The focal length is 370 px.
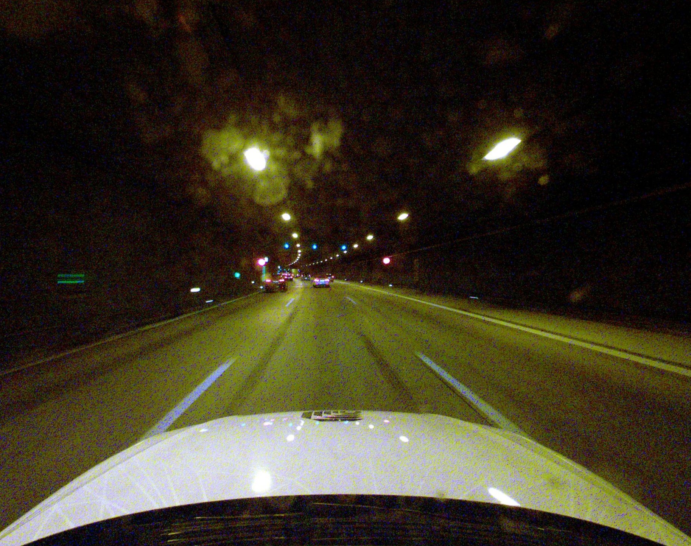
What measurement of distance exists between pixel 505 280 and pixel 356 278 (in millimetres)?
54743

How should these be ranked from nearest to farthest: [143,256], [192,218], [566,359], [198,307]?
[566,359], [143,256], [198,307], [192,218]

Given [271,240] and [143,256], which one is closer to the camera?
[143,256]

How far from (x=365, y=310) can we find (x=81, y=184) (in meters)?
10.6

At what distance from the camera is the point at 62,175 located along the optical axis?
9297 mm

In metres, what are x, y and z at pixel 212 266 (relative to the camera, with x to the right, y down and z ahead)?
(-8.59, -0.40, 23.17)

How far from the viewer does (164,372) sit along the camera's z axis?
18.5 ft

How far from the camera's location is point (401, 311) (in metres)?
14.7

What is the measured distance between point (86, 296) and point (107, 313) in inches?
50.2

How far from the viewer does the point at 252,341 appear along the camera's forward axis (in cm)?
829

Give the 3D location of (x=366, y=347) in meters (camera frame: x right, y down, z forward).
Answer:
(0.42, 1.50, 7.56)

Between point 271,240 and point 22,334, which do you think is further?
point 271,240

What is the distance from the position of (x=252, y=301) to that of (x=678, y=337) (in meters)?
17.9

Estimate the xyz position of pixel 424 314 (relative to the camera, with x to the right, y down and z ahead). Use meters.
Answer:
(2.87, 1.50, 13.74)

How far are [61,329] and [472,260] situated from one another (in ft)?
66.8

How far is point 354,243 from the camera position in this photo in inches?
1713

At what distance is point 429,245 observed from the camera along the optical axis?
3103 cm

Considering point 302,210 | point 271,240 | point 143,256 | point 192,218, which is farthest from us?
point 271,240

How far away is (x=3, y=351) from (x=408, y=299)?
18414mm

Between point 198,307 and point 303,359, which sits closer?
point 303,359

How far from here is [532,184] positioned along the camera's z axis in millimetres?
14147

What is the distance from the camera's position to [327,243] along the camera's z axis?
43568 mm

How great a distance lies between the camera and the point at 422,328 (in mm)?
10218
